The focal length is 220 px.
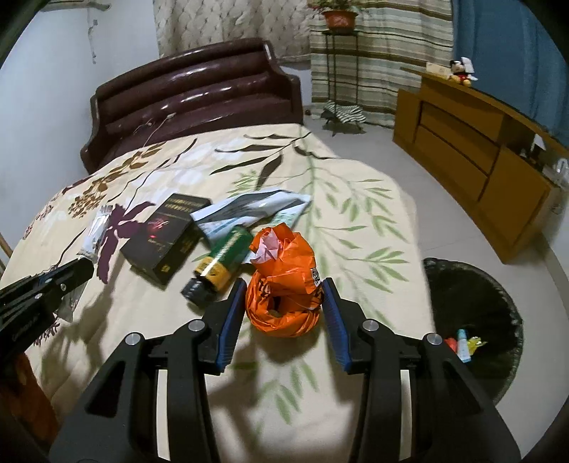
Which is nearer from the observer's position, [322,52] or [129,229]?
[129,229]

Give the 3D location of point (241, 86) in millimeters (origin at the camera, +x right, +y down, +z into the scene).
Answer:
(-403, -1326, 1681)

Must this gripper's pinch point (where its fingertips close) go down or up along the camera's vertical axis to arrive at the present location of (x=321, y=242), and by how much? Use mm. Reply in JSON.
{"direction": "up", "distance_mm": 26}

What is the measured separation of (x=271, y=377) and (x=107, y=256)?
21.0cm

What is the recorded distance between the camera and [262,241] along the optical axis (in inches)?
4.43

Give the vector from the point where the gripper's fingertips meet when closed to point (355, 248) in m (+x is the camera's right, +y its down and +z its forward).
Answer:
(0.054, -0.023, 0.036)

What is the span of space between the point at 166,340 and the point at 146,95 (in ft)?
7.37

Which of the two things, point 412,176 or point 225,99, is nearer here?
point 412,176

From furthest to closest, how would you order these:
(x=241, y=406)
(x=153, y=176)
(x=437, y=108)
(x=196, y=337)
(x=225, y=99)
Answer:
1. (x=225, y=99)
2. (x=437, y=108)
3. (x=153, y=176)
4. (x=241, y=406)
5. (x=196, y=337)

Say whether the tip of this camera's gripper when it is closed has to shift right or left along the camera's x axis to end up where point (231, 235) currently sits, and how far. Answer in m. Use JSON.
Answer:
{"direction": "left", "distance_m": 0.041}

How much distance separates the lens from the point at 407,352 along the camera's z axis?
6.1cm

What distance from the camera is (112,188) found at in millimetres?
290

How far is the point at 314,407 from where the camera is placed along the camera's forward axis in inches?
3.58

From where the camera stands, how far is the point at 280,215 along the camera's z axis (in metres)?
0.19

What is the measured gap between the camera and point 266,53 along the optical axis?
1627 millimetres

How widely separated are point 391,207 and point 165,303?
21.7cm

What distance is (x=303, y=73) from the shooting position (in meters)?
1.87

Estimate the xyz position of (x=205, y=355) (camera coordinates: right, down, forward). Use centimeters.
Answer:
(-2.7, 4.2, 6.2)

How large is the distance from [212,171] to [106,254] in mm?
174

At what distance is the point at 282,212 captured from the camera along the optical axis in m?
0.20

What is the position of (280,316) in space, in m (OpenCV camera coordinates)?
(-0.002, 0.043, 0.105)

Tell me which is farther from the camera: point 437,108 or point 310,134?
point 437,108

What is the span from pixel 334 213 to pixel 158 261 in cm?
15.5

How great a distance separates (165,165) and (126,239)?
19.0 cm

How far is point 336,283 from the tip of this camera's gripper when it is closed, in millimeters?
39

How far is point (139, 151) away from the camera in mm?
447

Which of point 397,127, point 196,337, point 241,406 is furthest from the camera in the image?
point 397,127
